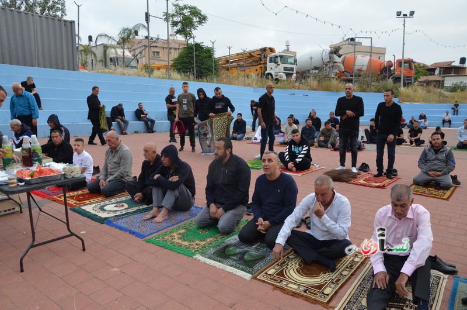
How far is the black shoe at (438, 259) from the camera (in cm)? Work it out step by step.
Edges: (430, 258), (455, 264)
Actual size across the view: about 25.1 cm
Apparent size = sqrt((455 - 430)^2 + (264 - 258)^2) = 26 px
Focal length: about 340 px
Distance = focal length * actual size / apparent size = 340 * 25.1 / 26 = 328.2 cm
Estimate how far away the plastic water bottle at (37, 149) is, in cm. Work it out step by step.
Edges: (35, 135), (37, 164)
Actual size across the view: about 36.8 cm
Apparent size = sqrt((37 - 35)^2 + (164 - 135)^2) = 29 px
Distance = focal length * actual size / apparent size = 340 * 36.8 / 29 = 431.4 cm
